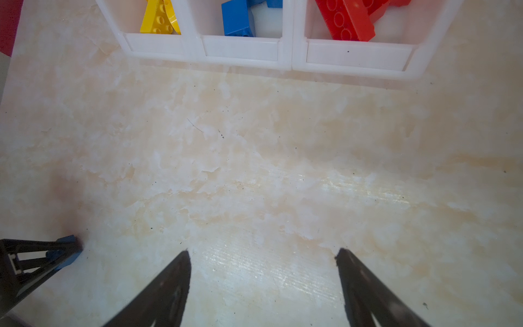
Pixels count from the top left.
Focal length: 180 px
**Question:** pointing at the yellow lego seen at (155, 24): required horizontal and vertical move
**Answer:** 0.15m left / 0.13m up.

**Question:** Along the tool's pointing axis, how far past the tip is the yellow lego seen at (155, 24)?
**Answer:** 0.24m.

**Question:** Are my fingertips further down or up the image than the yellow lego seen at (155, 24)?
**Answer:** Down.

